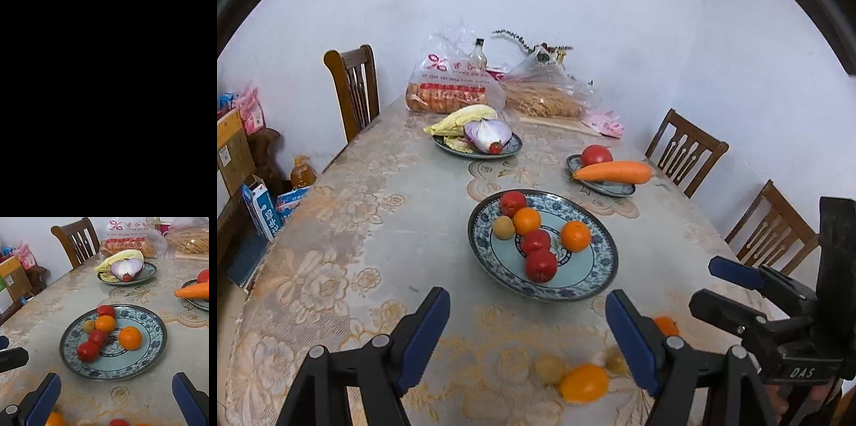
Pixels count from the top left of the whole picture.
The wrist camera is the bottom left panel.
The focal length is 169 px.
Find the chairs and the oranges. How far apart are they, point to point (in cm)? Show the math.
Chairs: at (75, 238), depth ≈ 87.4 cm
Oranges: at (130, 337), depth ≈ 24.2 cm
Gap across the image ≈ 61.1 cm
Depth gap = 87.4 - 24.2 = 63.2 cm
Straight-line distance = sqrt(gap across the image^2 + depth gap^2) = sqrt(61.1^2 + 63.2^2) = 87.9 cm
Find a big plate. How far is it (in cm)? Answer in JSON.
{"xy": [149, 320], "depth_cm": 29.6}
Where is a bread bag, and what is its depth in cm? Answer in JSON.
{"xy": [130, 226], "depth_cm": 60.8}
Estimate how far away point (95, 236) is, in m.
1.056
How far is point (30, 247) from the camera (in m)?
1.499
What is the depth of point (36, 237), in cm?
140.2
